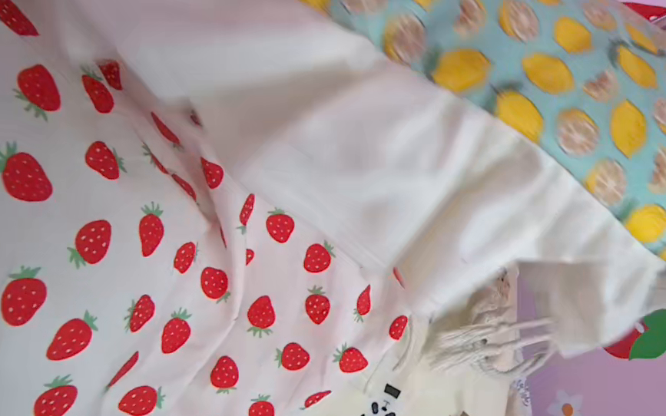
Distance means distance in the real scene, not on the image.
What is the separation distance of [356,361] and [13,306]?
18.6 centimetres

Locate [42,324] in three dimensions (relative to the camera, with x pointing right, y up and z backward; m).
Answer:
(-0.107, -0.043, -0.237)

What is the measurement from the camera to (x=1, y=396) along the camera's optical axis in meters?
0.229

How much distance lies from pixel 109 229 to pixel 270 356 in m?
0.124

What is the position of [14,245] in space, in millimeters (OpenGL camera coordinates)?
(-111, -13, -228)

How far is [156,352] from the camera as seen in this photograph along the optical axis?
0.959 ft

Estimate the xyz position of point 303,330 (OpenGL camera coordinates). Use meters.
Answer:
(-0.015, -0.073, -0.340)

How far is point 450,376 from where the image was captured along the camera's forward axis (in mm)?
415

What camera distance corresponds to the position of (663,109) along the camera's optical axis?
215 mm

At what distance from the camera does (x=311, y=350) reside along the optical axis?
0.341 metres

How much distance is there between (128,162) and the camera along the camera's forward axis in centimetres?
26.4

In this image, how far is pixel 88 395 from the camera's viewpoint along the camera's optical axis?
261 mm

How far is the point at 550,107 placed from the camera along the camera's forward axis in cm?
20.5

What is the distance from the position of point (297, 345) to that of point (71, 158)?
0.159m

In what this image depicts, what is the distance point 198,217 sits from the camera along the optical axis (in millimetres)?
291
